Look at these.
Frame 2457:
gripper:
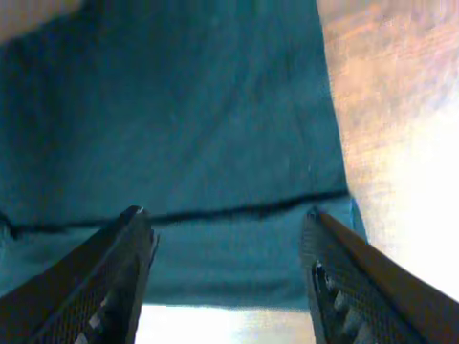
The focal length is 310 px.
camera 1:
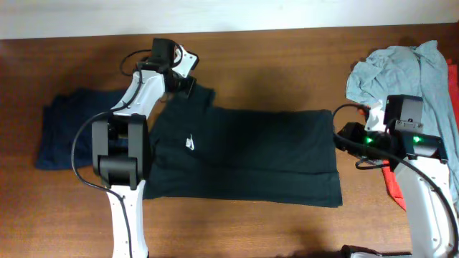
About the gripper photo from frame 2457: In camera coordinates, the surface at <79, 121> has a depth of 29 centimetres.
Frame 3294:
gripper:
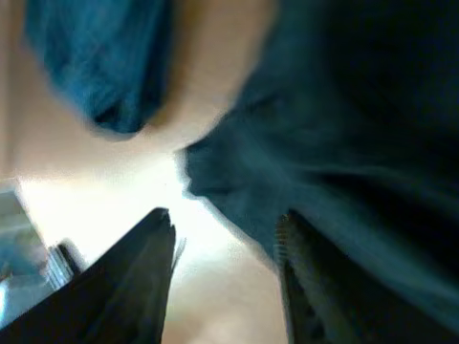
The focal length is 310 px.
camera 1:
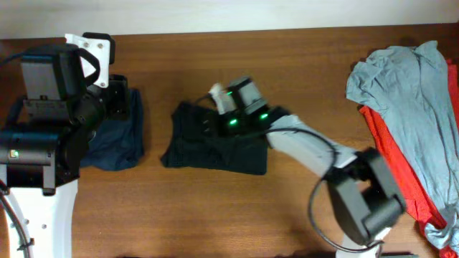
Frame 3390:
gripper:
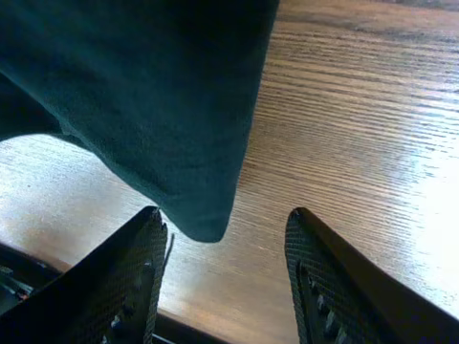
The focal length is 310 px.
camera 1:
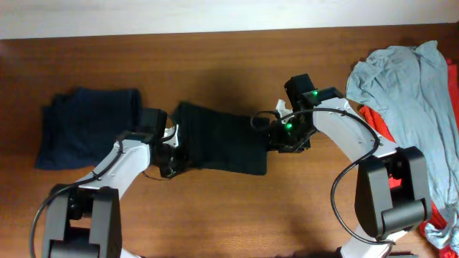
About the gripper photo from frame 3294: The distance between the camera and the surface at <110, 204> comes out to 39 centimetres.
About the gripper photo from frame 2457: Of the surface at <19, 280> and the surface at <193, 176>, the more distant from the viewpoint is the surface at <19, 280>.
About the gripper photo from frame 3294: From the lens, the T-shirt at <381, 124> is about 16 centimetres away.
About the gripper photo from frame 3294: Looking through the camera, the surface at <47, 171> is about 55 centimetres away.
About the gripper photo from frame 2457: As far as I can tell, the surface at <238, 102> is 23 centimetres from the camera.
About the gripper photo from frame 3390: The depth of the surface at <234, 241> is 20 centimetres.
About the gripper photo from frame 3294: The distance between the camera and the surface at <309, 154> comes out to 19 centimetres.
